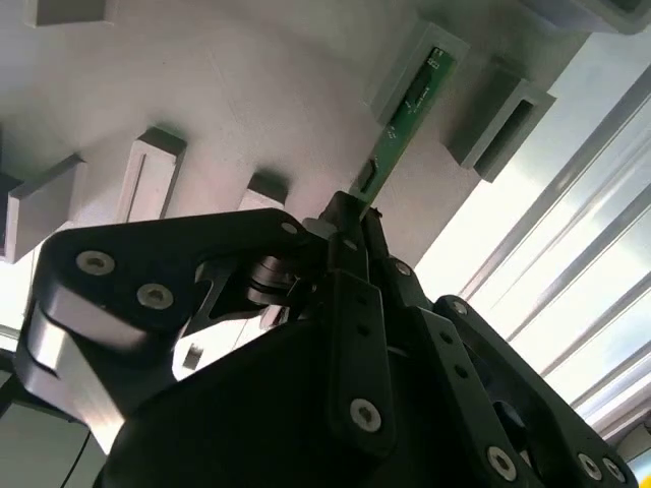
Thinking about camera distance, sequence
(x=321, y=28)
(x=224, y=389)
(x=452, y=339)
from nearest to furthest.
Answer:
1. (x=224, y=389)
2. (x=452, y=339)
3. (x=321, y=28)

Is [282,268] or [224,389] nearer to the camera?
[224,389]

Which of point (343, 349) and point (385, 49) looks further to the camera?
point (385, 49)

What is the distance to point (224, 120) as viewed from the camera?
162 millimetres

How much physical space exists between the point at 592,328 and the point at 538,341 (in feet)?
0.10

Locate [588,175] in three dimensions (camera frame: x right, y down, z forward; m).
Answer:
(0.119, -0.029, 0.179)

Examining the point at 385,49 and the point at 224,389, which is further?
the point at 385,49

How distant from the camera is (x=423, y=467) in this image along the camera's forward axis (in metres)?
0.07

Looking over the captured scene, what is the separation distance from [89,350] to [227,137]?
114 mm

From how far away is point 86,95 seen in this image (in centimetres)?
15.8

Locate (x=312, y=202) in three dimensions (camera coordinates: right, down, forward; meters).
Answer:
(-0.005, -0.017, 0.181)

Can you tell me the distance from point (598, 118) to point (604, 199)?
41 millimetres

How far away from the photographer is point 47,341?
2.90 inches

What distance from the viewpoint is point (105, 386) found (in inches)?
2.62

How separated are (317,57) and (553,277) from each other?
16.2 centimetres

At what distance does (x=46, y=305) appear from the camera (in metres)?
0.07

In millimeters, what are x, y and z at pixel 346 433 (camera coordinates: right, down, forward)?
(3, 29, 60)

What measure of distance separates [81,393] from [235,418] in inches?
1.21

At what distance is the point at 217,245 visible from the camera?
0.10 m

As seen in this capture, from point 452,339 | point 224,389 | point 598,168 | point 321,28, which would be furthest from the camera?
point 598,168

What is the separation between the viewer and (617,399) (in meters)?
0.26

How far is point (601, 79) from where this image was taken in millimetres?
158

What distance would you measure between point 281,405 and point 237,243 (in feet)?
0.14
